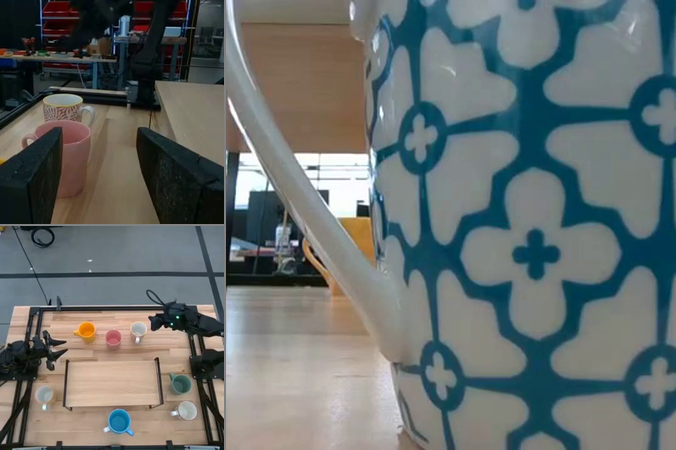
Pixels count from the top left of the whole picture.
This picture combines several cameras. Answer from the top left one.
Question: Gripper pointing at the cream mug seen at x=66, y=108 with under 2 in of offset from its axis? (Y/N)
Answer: N

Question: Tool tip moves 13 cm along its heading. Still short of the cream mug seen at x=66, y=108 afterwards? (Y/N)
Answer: Y

